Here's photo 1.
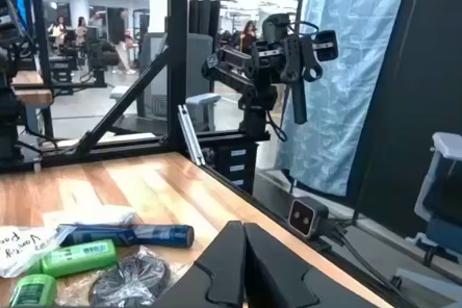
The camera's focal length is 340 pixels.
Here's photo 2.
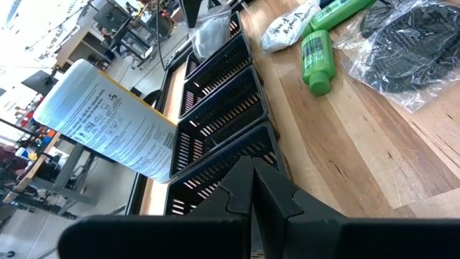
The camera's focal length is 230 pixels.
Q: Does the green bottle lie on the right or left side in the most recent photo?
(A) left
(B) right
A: (B)
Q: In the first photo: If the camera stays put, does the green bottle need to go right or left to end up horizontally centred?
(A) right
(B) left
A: (A)
